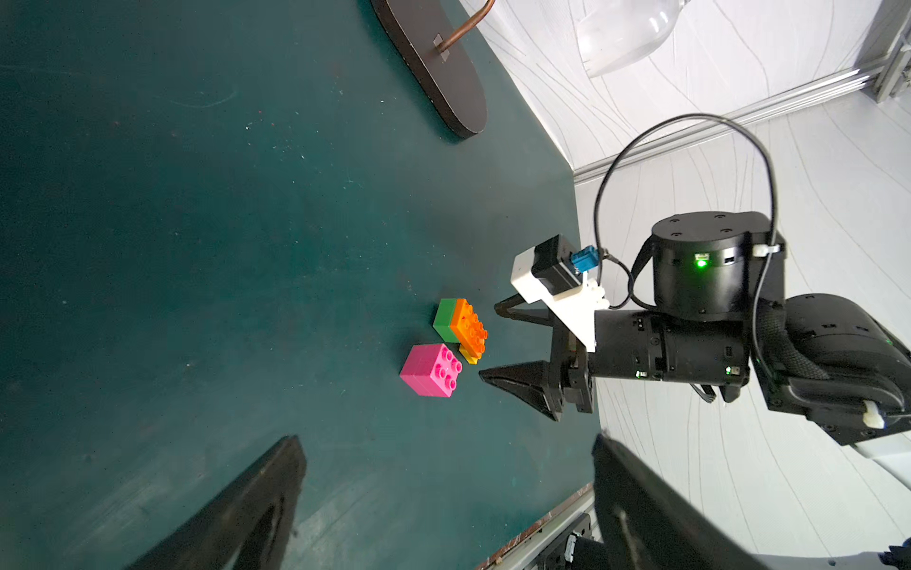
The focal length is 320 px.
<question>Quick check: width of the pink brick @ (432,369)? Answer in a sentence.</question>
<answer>Measured across, the pink brick @ (432,369) comes to 4.6 cm.</answer>
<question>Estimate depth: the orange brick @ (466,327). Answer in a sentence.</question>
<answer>The orange brick @ (466,327) is at a depth of 31.6 cm.</answer>
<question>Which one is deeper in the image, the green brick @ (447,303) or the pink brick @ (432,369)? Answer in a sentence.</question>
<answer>For the pink brick @ (432,369) versus the green brick @ (447,303), the deeper object is the green brick.</answer>
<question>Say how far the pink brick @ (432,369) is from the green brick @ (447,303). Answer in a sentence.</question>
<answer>The estimated distance from the green brick @ (447,303) to the pink brick @ (432,369) is 7.8 cm.</answer>
